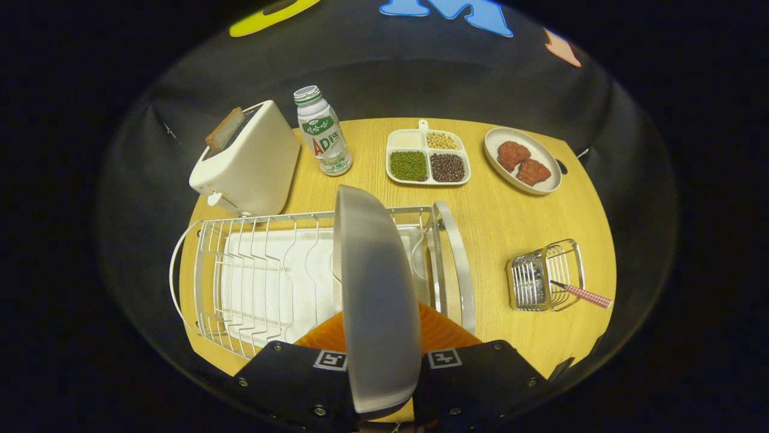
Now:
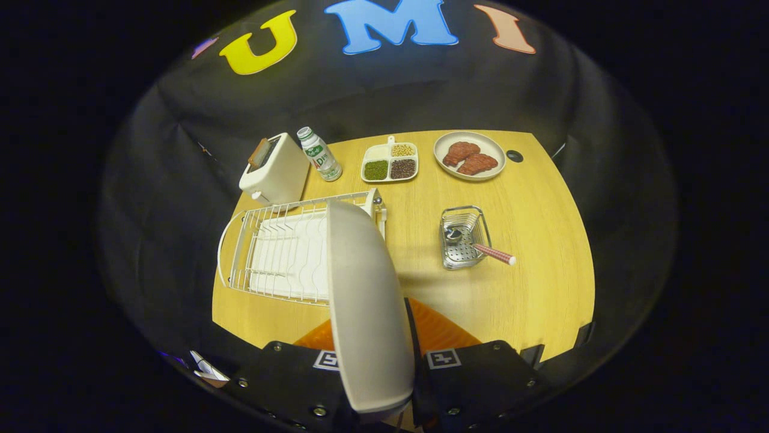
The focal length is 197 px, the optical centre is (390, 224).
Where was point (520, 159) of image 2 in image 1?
[565, 171]
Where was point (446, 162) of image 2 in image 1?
[502, 165]
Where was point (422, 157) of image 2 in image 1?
[469, 154]
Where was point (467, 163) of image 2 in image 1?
[524, 170]
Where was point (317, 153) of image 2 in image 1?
[323, 130]
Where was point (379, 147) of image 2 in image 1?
[407, 133]
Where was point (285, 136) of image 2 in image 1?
[268, 104]
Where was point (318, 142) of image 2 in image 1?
[327, 112]
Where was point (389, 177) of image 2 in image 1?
[432, 178]
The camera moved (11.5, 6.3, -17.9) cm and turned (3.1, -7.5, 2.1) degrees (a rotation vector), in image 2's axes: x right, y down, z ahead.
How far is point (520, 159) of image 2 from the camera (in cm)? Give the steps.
Match in image 1: (565, 171)
Lens distortion: too large to triangulate
Depth: about 47.8 cm
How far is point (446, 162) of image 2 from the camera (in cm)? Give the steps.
Match in image 1: (502, 165)
Lens distortion: too large to triangulate
Depth: about 48.7 cm
